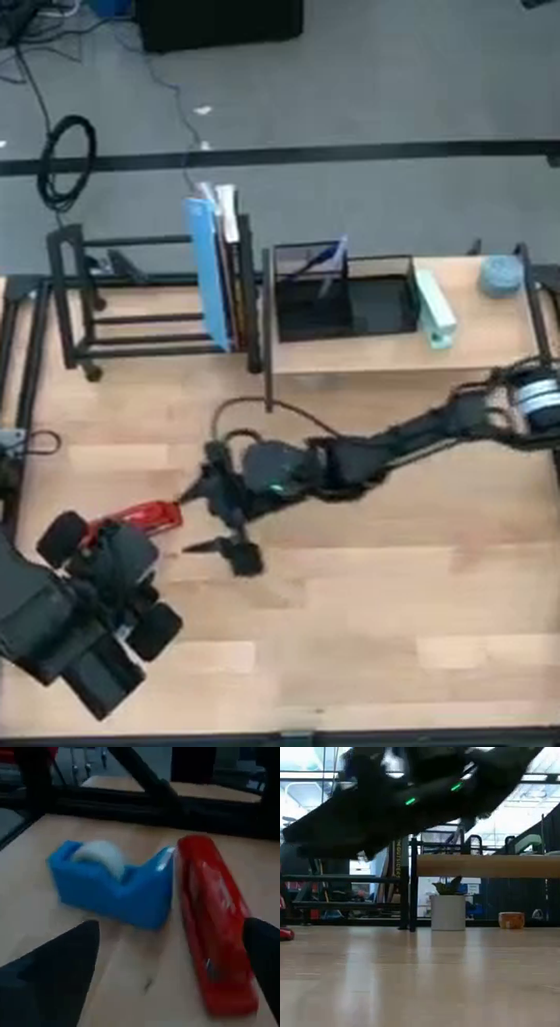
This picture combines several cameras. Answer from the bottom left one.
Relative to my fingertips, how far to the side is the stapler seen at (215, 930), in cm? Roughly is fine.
right: 4cm
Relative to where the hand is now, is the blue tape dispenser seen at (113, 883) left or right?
left
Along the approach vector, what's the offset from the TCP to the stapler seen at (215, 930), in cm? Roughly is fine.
5cm
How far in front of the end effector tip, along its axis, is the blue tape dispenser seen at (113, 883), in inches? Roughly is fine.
5in
